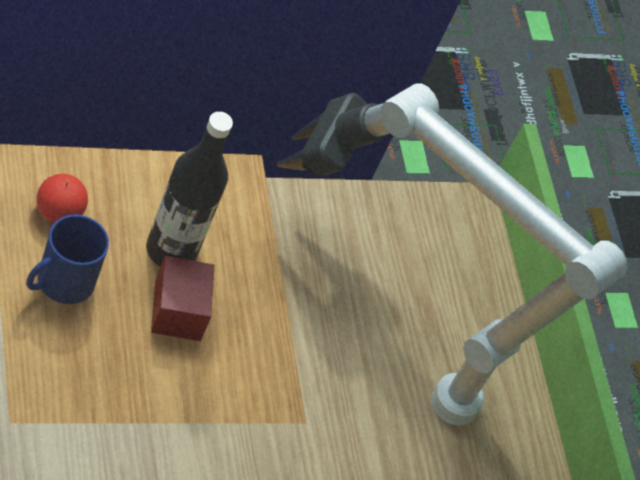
Along the camera's viewing axis, the mug at pixel (71,260) is 9.4 feet out.
The distance from the camera to the box at pixel (183,298) is 9.2 feet.
The bottle at pixel (191,196) lies at roughly 9.1 feet from the camera.
